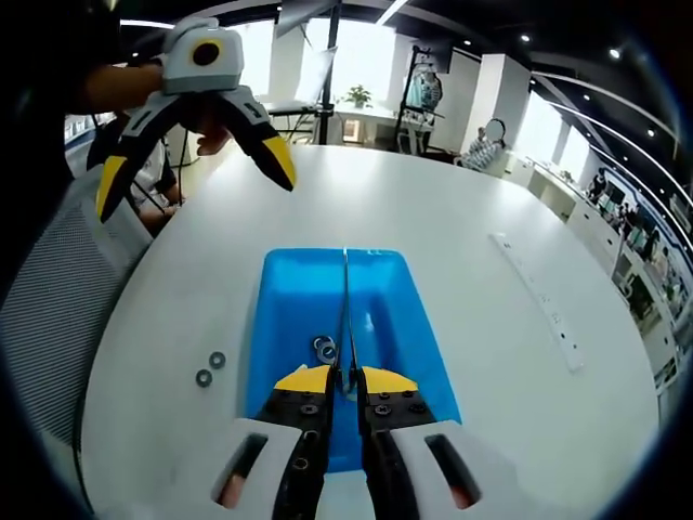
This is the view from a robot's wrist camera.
Seen from the camera, the spot at pixel x=416, y=239 lies at a depth of 13 inches.
Depth-wise, of the spot at pixel x=293, y=440 and the spot at pixel x=441, y=346, the nearer is the spot at pixel x=293, y=440.
Relative to the camera, the spot at pixel x=213, y=215 sits at a depth of 12 inches.
Going straight from the spot at pixel x=425, y=430 to the spot at pixel x=371, y=81 covers 162 inches.
For the spot at pixel x=371, y=81 versus the spot at pixel x=425, y=430, the deeper object is the spot at pixel x=371, y=81.
The distance from the camera to the spot at pixel x=409, y=402 comes out to 3 inches.
distance from the spot at pixel x=293, y=440 to the spot at pixel x=213, y=215 is roughly 14 inches
